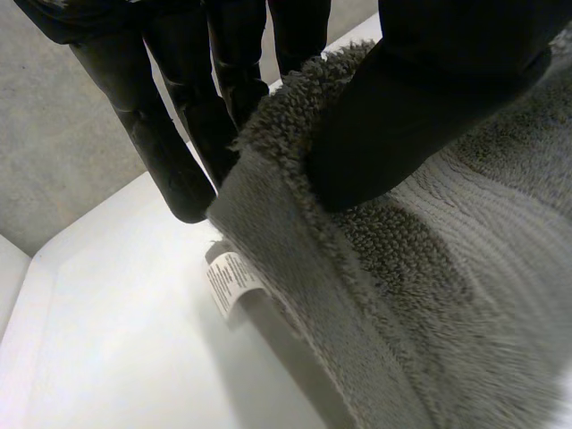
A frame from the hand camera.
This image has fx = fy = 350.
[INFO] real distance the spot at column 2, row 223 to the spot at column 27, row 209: 4.2 cm
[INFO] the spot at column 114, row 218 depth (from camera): 52.4 cm
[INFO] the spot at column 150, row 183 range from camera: 56.5 cm
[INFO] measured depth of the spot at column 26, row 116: 52.5 cm
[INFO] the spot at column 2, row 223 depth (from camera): 55.9 cm
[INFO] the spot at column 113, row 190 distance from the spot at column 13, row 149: 15.0 cm
